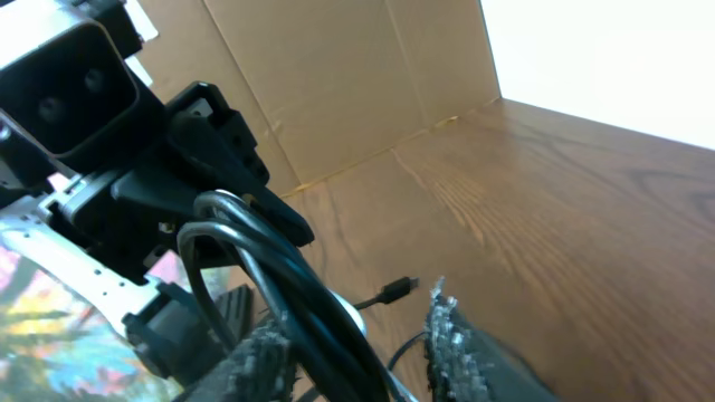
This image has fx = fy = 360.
**What's the range from the camera to pixel (641, 34) (cm)?**
54.5 cm

**Can you tell how far pixel (259, 25) is from the camera (cm)?**
82.7 cm

**Give the 3D distance separating pixel (126, 210) and pixel (679, 144). I need it in cm.**
72.3 cm

**How far does the camera sit from pixel (296, 337) (cm)?**
8.3 cm

**Pixel (621, 216) — depth (cm)?**
47.7 cm

**how far away is pixel (126, 210) from the camera in this shot
I need it in cm.**
16.3 cm

**Range to pixel (612, 45) (cm)?**
60.2 cm

